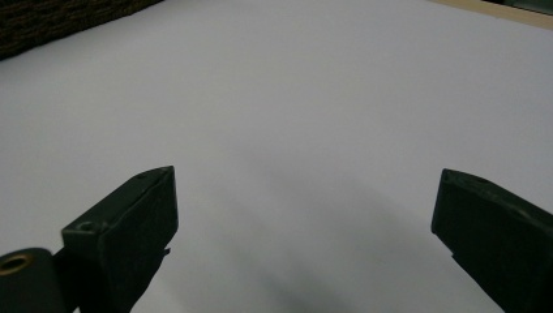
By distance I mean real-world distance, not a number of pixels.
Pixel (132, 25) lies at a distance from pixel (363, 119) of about 29.6 cm.
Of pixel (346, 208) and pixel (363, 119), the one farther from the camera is pixel (363, 119).
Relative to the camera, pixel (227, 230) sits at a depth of 16.7 cm.
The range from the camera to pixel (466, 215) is 7.6 cm.
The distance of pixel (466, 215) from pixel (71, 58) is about 36.6 cm.
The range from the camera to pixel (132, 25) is 33.7 cm.
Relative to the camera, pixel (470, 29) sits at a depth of 29.9 cm.
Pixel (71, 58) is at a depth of 29.6 cm.
